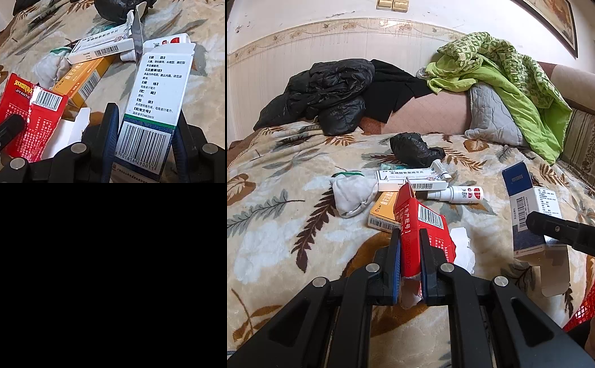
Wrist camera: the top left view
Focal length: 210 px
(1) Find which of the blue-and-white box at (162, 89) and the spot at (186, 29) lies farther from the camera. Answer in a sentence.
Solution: The spot at (186, 29) is deeper.
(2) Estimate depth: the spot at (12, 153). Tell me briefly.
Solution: About 0.177 m.
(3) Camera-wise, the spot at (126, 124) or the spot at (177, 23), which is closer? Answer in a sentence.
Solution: The closer one is the spot at (126, 124).
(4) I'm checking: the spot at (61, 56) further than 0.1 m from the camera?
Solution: Yes.
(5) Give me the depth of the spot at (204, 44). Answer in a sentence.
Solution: I'd estimate 0.239 m.
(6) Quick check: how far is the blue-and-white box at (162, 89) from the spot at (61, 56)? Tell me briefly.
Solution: approx 0.230 m
